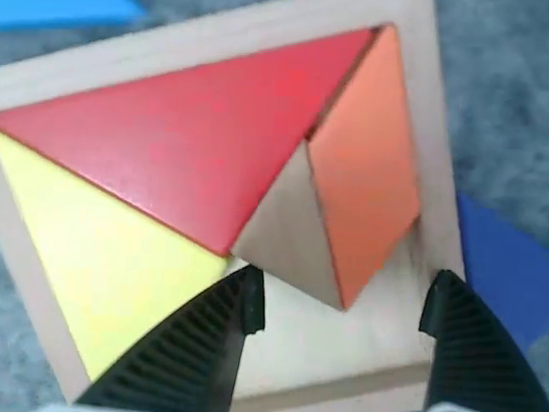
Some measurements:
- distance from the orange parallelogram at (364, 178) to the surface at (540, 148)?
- 4.9 cm
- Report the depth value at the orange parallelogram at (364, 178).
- Depth: 11.9 cm.
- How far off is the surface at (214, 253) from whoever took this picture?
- Maybe 12.6 cm.
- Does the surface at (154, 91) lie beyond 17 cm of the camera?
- No
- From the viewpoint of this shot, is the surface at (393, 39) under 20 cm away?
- Yes
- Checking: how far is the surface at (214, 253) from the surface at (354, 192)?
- Estimated: 4.3 cm.
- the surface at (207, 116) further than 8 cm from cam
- Yes
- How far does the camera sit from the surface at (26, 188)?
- Roughly 12.2 cm.
